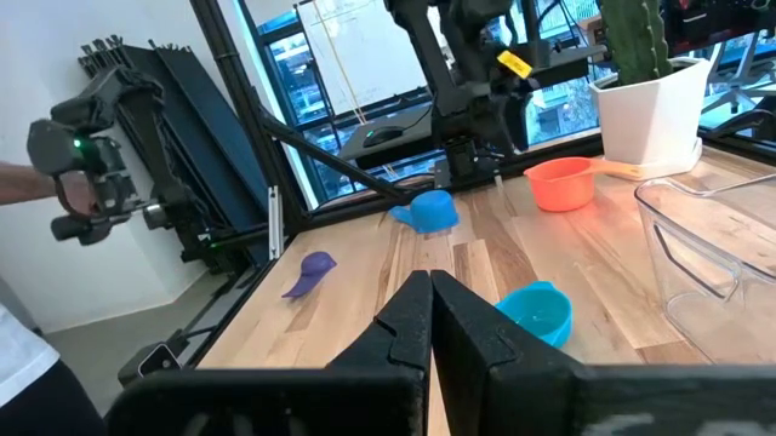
left or right the light blue cup at [537, 307]: Right.
fingertips to the light blue cup at [537, 307] along approach axis: 201 millimeters.
Aim at the light blue cup at [537, 307] image vertical direction: Down.
